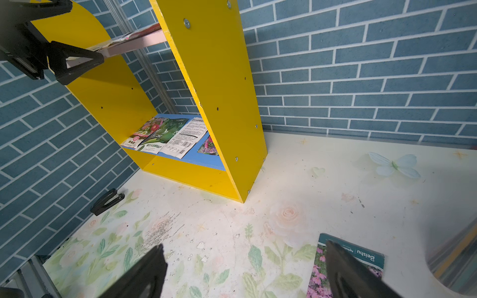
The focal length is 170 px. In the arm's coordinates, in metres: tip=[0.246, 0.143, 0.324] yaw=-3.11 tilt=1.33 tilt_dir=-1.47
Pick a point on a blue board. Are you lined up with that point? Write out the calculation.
Blue board: pixel (197, 158)
Going straight down, the gripper lands: below the picture
Error right in the picture ≈ -0.166 m
Error up in the picture ≈ 0.293 m
Picture right, in the arm's axes = (cos(yaw), sin(yaw)) = (cos(-3.11), sin(-3.11)) = (-1.000, -0.032)
Picture up, in the arm's axes = (-sin(yaw), cos(yaw)) = (0.032, -1.000)
Move = error right × picture right + error up × picture up = -0.166 × (-1.000, -0.032) + 0.293 × (0.032, -1.000) = (0.175, -0.288) m
Goal = tip + move = (0.246, 0.143) + (0.175, -0.288) = (0.421, -0.145) m
Length of the move = √(0.175² + (-0.288)²) = 0.337 m
Lined up (within 0.02 m)? 0.337 ≥ 0.02, so no
